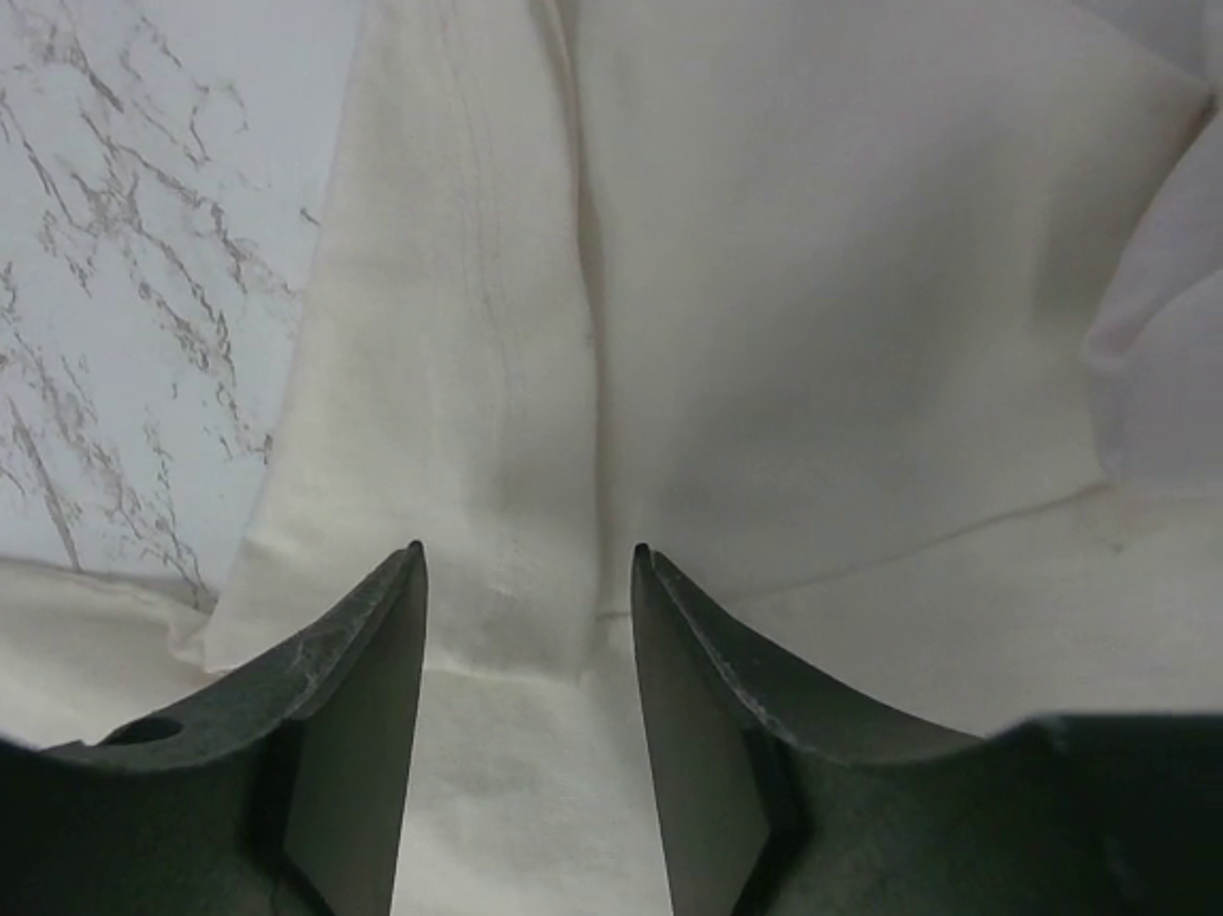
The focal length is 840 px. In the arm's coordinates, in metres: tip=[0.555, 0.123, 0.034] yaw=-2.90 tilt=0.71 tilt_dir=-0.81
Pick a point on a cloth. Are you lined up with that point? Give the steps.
Cloth: at (723, 243)
Where the gripper would land if it went straight down: (557, 541)
Error right in the image ≈ 0.029 m
Error up in the image ≈ 0.056 m
Image right, in the arm's axes = (cos(yaw), sin(yaw)) = (cos(-2.90), sin(-2.90)) = (-0.971, -0.239)
Image up, in the arm's axes = (-sin(yaw), cos(yaw)) = (0.239, -0.971)
Move = error right * image right + error up * image up = 0.029 * (-0.971, -0.239) + 0.056 * (0.239, -0.971) = (-0.015, -0.061) m
Target = tip + move = (0.555, 0.123) + (-0.015, -0.061) = (0.540, 0.062) m
Distance to move = sqrt((-0.015)^2 + (-0.061)^2) = 0.063 m
Lined up (within 0.02 m)? 0.063 >= 0.02, so no
